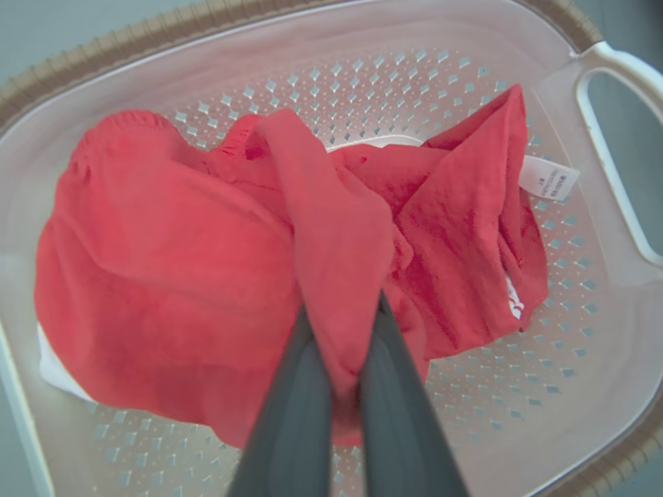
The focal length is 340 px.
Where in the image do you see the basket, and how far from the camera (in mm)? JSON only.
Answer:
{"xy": [645, 207], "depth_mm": 291}

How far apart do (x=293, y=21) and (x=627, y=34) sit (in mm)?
372

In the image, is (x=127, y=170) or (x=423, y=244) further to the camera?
(x=423, y=244)

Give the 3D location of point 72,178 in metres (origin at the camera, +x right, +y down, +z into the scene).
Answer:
(-0.099, -0.027, 0.132)

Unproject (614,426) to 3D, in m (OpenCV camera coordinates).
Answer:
(0.123, 0.078, 0.136)

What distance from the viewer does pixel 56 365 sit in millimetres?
153

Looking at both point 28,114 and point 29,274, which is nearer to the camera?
point 28,114

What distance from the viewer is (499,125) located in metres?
0.135

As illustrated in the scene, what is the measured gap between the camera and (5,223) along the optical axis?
0.484 ft

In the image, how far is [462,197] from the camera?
0.148 metres

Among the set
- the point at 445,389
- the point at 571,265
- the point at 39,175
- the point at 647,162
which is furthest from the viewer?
the point at 647,162

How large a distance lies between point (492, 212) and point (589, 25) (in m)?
0.094

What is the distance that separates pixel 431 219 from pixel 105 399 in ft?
0.551

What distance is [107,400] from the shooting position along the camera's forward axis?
0.152 metres

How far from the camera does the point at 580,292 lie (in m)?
0.183

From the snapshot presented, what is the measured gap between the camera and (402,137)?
0.262 meters

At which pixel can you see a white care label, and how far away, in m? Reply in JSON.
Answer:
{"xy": [548, 178], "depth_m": 0.179}

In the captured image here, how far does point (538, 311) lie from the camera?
210 mm

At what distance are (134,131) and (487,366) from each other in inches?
9.08
